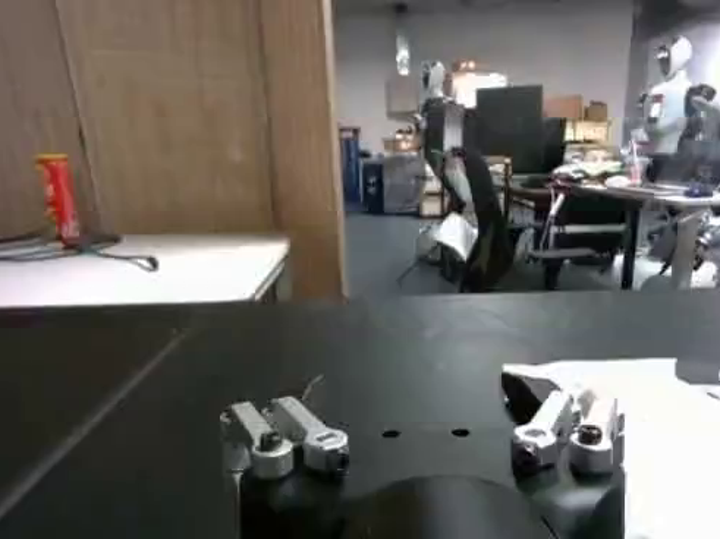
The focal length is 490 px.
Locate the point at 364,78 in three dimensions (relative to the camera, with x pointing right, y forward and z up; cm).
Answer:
(7.6, 689.9, 272.6)

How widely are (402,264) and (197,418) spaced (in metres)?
3.80

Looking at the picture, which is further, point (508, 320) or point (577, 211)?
point (577, 211)

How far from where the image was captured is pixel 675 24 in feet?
19.25

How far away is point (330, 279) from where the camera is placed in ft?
3.97

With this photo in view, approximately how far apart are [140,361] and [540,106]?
2.30m

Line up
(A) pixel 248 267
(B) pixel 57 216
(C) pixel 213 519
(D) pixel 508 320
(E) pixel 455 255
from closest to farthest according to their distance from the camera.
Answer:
1. (C) pixel 213 519
2. (D) pixel 508 320
3. (A) pixel 248 267
4. (B) pixel 57 216
5. (E) pixel 455 255

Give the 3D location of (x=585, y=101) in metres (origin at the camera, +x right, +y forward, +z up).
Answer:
(3.104, 6.417, 2.304)

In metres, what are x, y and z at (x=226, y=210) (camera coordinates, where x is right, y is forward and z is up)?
(-0.394, 1.470, 0.177)

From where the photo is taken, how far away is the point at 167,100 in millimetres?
1377

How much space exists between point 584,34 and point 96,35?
21.856 ft

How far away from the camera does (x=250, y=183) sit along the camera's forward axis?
4.788 ft

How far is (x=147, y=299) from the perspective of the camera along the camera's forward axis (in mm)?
783

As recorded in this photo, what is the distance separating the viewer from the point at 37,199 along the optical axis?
1504 mm

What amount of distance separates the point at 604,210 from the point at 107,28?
376.3cm

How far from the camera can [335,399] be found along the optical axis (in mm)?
436

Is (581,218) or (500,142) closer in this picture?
(500,142)

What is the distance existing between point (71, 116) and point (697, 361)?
1534mm

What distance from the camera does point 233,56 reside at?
4.479 ft

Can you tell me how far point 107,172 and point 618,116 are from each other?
6802 millimetres

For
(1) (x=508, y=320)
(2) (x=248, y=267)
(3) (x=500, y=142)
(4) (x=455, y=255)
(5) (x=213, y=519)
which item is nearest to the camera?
(5) (x=213, y=519)

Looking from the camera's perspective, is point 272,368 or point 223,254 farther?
point 223,254

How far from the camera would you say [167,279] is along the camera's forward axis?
0.90 metres
